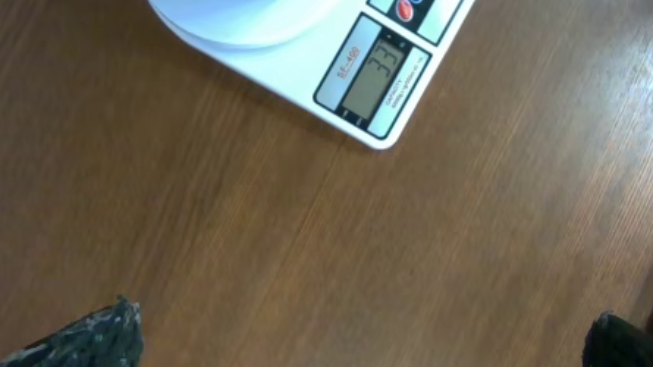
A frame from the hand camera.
Question: What's the distance from the claw tips to the display at (x=380, y=66)?
Answer: 24.5 cm.

Question: How far laterally do the gripper fingers have to travel to be aligned with the scale at (x=338, y=40)?
Answer: 2.1 cm to the left.

Question: gripper pushed 18 cm where it points... still short of the scale at (x=338, y=40)? Write 1 for yes and 0 for no.
Answer: 1

